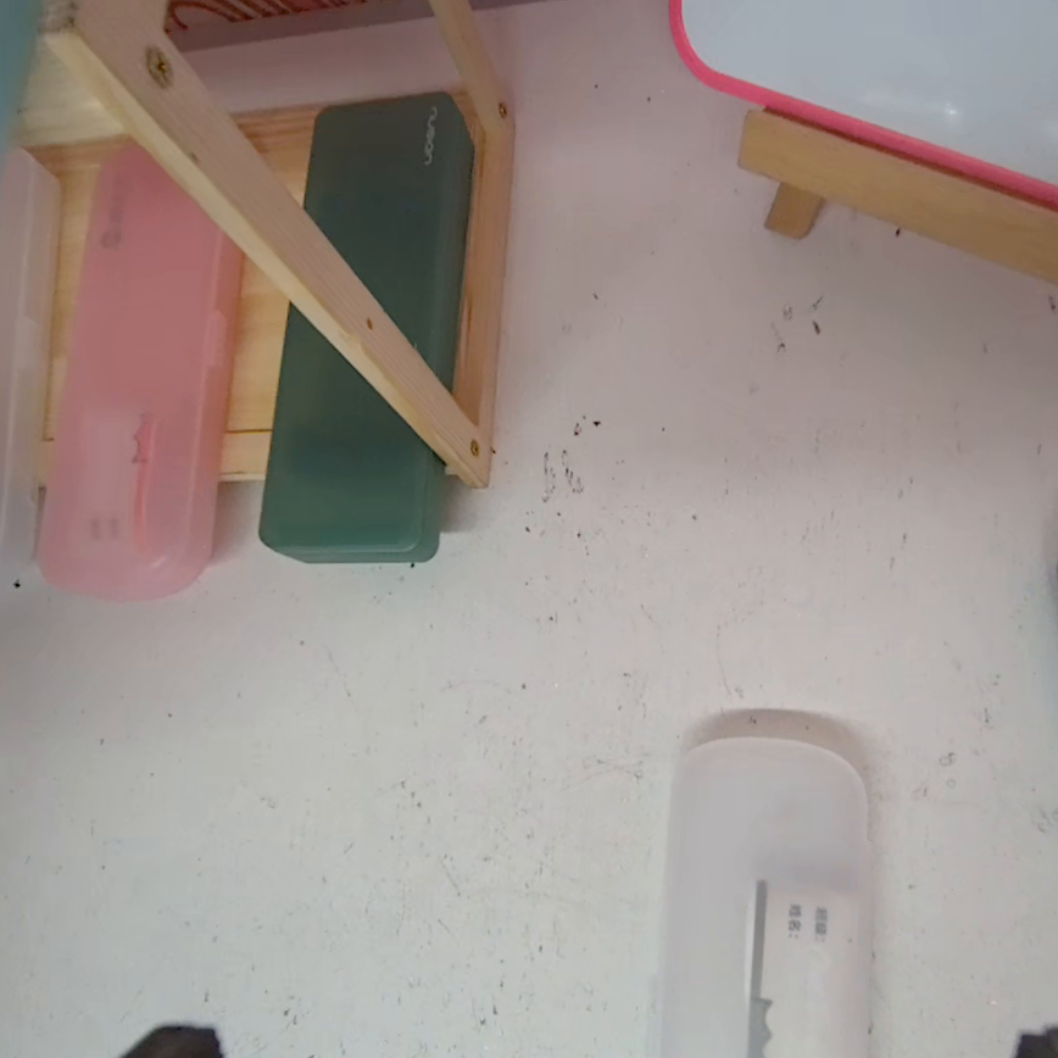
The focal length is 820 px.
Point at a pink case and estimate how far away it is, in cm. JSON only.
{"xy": [138, 436], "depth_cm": 36.5}
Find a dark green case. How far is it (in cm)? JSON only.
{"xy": [390, 177], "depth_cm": 35.8}
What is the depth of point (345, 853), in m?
0.350
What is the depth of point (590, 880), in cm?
33.0
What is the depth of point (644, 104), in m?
0.405
